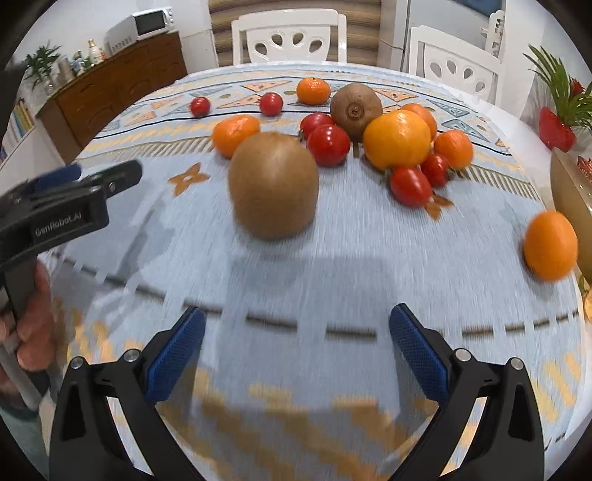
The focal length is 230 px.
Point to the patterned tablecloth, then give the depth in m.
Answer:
(333, 266), 0.125 m

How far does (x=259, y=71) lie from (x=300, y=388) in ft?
1.521

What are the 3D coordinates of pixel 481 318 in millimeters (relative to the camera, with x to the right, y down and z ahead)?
(112, 45, 99)

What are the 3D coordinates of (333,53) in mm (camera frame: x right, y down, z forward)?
(123, -623, 544)

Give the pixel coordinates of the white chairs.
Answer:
[291,37]

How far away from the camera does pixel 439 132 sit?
0.212 meters

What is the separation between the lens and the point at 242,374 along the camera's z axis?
9.4cm

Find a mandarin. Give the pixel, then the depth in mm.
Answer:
[313, 91], 227 mm

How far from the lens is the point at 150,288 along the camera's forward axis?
0.393ft

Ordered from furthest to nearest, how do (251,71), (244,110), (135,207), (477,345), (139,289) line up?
(251,71), (244,110), (135,207), (139,289), (477,345)

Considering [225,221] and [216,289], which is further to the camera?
[225,221]

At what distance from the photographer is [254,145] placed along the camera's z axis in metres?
0.107

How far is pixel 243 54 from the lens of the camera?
55.8 centimetres

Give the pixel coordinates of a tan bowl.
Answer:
(570, 207)

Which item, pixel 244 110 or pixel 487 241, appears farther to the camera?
pixel 244 110

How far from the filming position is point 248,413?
0.083m

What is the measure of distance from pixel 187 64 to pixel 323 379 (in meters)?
2.152

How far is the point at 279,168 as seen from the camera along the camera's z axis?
10.2cm

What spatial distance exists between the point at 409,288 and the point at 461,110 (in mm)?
350

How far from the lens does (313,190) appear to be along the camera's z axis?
0.116 meters
